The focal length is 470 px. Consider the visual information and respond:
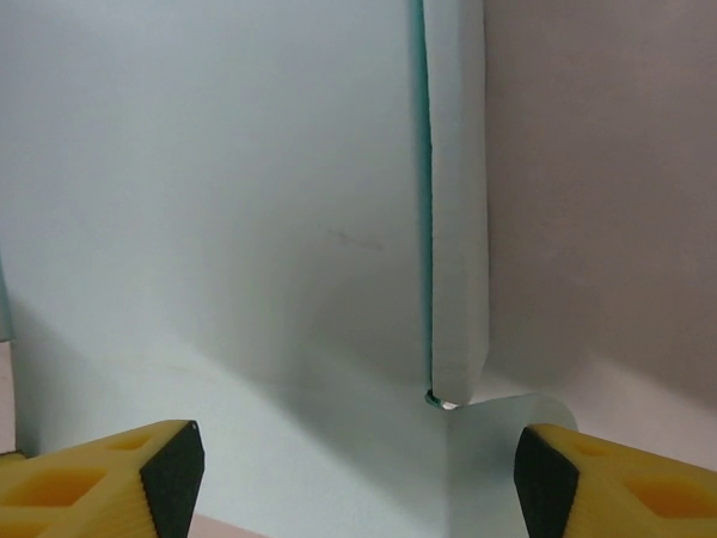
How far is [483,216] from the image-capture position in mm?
114

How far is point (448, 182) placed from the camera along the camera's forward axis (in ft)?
0.321

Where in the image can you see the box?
(212,228)

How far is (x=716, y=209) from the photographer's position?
0.100m

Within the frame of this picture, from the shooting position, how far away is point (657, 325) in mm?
108

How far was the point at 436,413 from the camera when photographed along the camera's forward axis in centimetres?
10.4

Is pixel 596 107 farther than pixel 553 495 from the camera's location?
Yes

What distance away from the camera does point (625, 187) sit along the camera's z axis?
106 millimetres

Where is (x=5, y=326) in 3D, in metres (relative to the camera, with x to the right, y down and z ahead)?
(-0.164, 0.027, 0.214)

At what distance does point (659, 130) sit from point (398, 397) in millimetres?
82

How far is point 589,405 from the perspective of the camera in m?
0.117

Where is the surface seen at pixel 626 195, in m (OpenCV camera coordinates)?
(0.061, -0.017, 0.106)

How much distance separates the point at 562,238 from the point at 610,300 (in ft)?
0.060

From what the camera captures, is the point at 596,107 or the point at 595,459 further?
the point at 596,107

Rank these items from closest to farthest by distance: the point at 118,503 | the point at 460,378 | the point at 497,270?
the point at 118,503 < the point at 460,378 < the point at 497,270

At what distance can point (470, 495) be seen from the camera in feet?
0.355

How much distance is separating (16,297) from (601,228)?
0.770ft

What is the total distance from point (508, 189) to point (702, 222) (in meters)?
0.041
